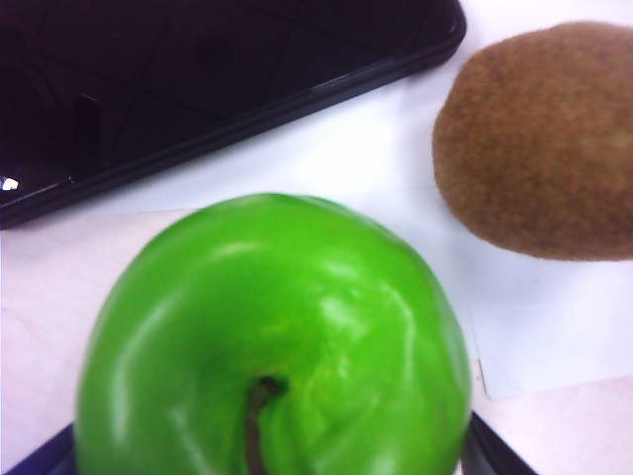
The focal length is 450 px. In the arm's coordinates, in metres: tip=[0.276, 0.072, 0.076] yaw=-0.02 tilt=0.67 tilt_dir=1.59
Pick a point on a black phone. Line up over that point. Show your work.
Black phone: pixel (122, 89)
Going straight down, the gripper lands at: (280, 411)
Error right in the image ≈ -0.057 m
Error up in the image ≈ 0.086 m
Image right, in the arm's axes = (cos(yaw), sin(yaw)) = (cos(-0.02), sin(-0.02)) = (1.000, -0.020)
Image up, in the arm's axes = (-sin(yaw), cos(yaw)) = (0.020, 1.000)
Move = error right × image right + error up × image up = -0.057 × (1.000, -0.020) + 0.086 × (0.020, 1.000) = (-0.055, 0.087) m
New position = tip + move = (0.276, 0.072) + (-0.055, 0.087) = (0.221, 0.159) m
Distance to move = √((-0.055)² + 0.087²) = 0.103 m
Lined up to begin with (within 0.02 m)? 0.103 ≥ 0.02, so no
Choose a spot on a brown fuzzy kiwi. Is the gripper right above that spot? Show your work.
Brown fuzzy kiwi: pixel (532, 134)
Going straight down, the gripper lands at: (280, 411)
Error right in the image ≈ 0.053 m
Error up in the image ≈ 0.059 m
Image right, in the arm's axes = (cos(yaw), sin(yaw)) = (cos(-0.02), sin(-0.02)) = (1.000, -0.020)
Image up, in the arm's axes = (-sin(yaw), cos(yaw)) = (0.020, 1.000)
Move = error right × image right + error up × image up = 0.053 × (1.000, -0.020) + 0.059 × (0.020, 1.000) = (0.054, 0.058) m
New position = tip + move = (0.276, 0.072) + (0.054, 0.058) = (0.330, 0.130) m
Distance to move = √(0.054² + 0.058²) = 0.079 m
Lined up (within 0.02 m)? 0.079 ≥ 0.02, so no
